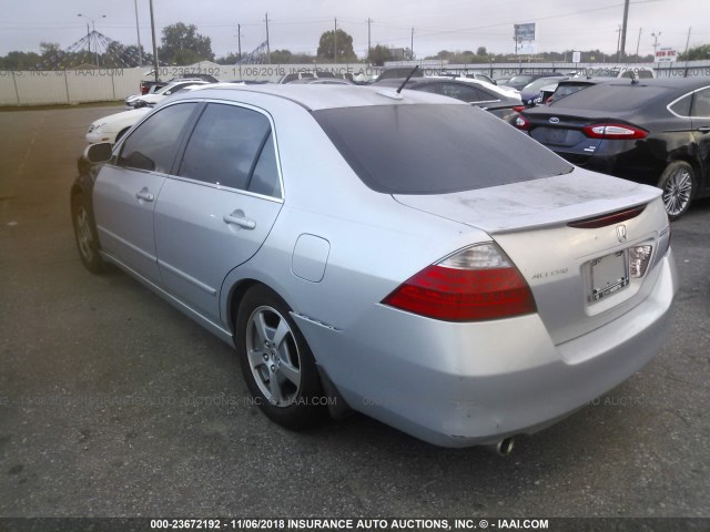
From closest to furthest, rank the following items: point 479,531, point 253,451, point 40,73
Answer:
point 479,531 < point 253,451 < point 40,73

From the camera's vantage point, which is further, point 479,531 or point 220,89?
point 220,89

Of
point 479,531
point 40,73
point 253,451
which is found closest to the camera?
point 479,531

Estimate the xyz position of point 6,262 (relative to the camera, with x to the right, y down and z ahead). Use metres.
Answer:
(-3.26, -0.04, 5.81)

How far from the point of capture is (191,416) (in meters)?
3.16

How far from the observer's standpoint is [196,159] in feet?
11.8

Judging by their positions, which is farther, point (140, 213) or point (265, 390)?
point (140, 213)

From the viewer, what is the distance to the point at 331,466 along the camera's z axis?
2750 mm

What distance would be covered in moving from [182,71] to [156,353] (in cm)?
5050

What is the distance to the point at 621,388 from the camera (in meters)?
3.32

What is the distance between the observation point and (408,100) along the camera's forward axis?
3549 millimetres

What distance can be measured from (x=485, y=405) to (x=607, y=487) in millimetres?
824

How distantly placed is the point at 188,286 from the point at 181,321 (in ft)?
2.89

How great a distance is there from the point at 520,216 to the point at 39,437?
2.45 m

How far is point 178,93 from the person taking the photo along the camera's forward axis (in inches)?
167

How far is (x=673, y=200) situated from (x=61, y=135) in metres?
16.4

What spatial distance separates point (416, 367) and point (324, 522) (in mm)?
746

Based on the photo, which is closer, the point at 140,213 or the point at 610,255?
the point at 610,255

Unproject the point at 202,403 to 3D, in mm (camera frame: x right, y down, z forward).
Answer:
(-804, 728, 3285)

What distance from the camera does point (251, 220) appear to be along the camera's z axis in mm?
2945

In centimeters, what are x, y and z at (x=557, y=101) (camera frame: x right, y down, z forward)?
(249, -202, 765)

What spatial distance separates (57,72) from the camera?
136 feet

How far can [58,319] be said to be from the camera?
4.41m
